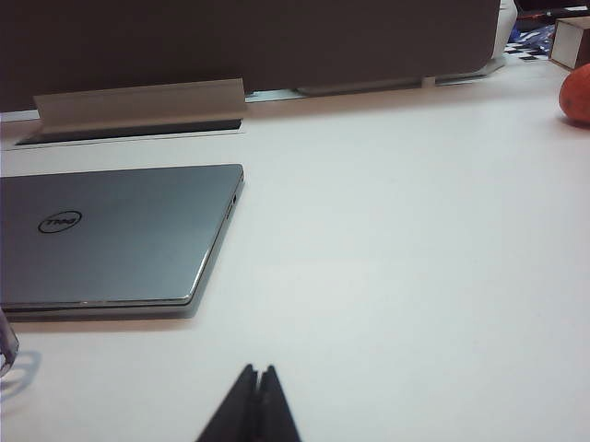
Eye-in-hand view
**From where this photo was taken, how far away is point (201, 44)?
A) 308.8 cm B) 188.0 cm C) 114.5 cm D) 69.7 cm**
D

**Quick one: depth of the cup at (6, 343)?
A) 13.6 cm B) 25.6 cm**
B

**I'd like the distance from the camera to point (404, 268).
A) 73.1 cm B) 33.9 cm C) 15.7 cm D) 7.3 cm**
B

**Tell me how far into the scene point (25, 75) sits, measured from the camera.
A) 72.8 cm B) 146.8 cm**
A

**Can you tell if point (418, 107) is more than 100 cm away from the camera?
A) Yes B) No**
B

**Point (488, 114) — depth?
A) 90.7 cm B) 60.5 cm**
B

